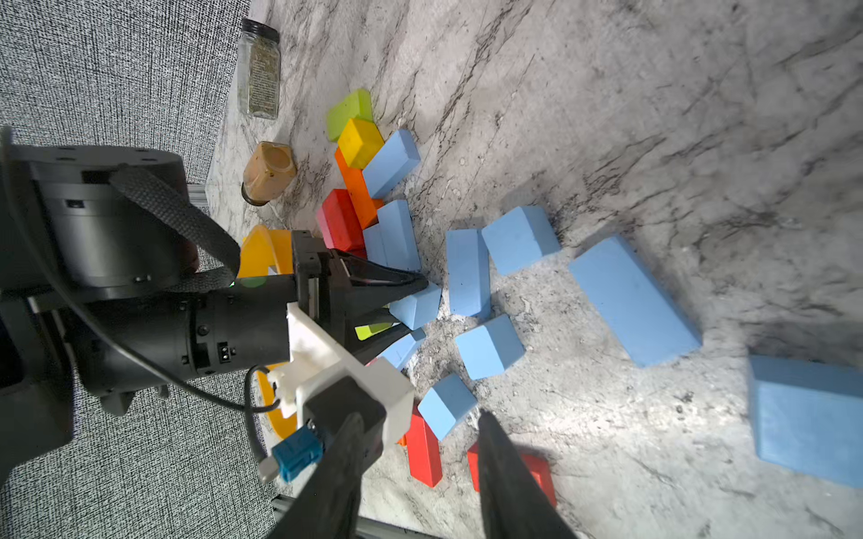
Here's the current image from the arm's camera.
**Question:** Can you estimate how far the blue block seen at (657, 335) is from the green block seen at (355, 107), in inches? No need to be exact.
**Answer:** 11

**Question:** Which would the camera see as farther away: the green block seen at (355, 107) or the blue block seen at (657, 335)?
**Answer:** green block

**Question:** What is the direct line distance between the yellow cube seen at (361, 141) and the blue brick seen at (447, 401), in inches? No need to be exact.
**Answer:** 9

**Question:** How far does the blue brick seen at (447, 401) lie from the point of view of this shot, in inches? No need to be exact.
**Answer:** 9

